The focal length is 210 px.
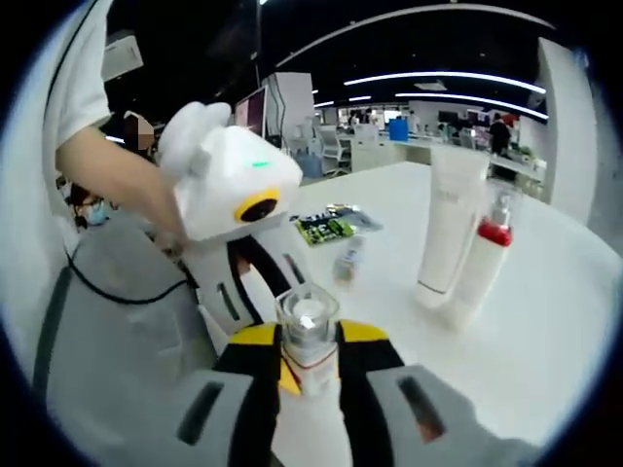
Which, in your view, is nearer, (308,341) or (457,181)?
(308,341)

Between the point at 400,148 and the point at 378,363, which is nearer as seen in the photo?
the point at 378,363

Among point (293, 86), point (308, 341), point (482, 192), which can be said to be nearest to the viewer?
point (308, 341)

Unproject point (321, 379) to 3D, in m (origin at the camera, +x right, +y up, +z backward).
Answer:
(0.008, -0.102, -0.114)

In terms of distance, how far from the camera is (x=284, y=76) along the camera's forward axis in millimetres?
3633

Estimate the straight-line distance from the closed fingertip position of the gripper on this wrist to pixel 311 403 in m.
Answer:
0.099

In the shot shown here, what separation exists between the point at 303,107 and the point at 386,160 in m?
2.684

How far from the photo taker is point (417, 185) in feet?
2.112

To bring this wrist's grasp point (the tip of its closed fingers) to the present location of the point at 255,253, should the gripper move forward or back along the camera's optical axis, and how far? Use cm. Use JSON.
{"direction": "forward", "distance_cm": 2.5}

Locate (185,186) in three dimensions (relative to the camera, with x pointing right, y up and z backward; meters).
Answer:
(-0.068, 0.025, -0.095)

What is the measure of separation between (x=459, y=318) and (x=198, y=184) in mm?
264

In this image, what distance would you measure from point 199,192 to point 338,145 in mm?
3524

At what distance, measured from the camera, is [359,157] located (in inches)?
111.98

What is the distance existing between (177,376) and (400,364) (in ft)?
0.732

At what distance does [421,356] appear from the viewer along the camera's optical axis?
0.517 feet

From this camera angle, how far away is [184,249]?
116mm

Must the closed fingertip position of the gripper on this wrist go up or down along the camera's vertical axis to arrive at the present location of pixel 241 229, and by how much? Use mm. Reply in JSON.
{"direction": "up", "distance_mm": 57}

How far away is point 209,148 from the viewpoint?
3.41 inches

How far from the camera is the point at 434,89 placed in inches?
138.35

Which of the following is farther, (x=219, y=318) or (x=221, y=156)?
(x=219, y=318)

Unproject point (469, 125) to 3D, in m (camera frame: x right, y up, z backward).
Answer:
(3.576, 2.371, -3.029)

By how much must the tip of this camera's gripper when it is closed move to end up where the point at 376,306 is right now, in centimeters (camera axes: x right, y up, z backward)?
(7.1, -3.7, -10.3)

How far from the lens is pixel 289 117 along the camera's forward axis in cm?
400.2

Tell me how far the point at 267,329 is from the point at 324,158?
12.403ft

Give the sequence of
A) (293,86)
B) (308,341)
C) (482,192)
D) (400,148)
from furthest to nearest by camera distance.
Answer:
(293,86) > (400,148) > (482,192) > (308,341)

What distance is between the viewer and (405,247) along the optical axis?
0.333m

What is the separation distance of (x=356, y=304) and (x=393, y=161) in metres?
2.653
